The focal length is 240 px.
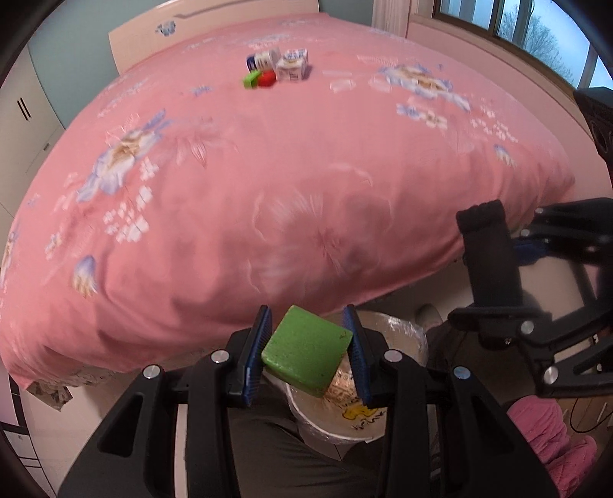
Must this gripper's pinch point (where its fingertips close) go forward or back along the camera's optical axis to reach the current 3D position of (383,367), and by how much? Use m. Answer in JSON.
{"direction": "back", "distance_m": 0.056}

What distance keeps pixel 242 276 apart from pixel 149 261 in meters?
0.098

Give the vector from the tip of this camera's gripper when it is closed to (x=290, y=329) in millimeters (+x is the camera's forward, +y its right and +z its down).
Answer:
(-40, -7, -5)

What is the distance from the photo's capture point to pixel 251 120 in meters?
0.276

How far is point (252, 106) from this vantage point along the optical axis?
30.0cm

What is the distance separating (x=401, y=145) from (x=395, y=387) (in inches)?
10.02

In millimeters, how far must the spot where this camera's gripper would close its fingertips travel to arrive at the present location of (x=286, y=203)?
114

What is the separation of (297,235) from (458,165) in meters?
0.220

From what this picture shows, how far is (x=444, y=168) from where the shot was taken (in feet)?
0.761

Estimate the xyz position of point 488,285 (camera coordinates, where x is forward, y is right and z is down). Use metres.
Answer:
(0.098, 0.096, 0.016)

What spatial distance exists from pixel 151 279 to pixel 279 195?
0.150 metres

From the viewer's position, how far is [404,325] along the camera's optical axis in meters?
0.344

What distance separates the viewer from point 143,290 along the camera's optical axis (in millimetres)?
189

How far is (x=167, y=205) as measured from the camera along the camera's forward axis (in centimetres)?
20.8

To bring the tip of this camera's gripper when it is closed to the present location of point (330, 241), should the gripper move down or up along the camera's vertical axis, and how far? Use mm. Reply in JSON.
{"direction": "up", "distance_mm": 47}

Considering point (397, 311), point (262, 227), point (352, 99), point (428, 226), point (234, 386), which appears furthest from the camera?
point (397, 311)

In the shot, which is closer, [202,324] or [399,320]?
[202,324]

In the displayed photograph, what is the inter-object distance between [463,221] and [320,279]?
15.6 centimetres

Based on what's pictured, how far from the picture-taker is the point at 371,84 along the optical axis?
319mm

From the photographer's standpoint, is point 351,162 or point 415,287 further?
point 415,287

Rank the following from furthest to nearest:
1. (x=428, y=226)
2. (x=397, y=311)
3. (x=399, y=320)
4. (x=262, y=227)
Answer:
(x=397, y=311) > (x=399, y=320) > (x=428, y=226) > (x=262, y=227)

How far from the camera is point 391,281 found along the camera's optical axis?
0.973 feet

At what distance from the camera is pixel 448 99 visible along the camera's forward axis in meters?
0.320

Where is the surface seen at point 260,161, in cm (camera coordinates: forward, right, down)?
(22.6, -5.0, -9.6)

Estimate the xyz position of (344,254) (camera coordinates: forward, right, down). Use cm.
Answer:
(23.0, 3.5, 0.0)

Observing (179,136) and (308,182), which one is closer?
(308,182)

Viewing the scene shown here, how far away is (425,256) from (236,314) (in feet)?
0.758
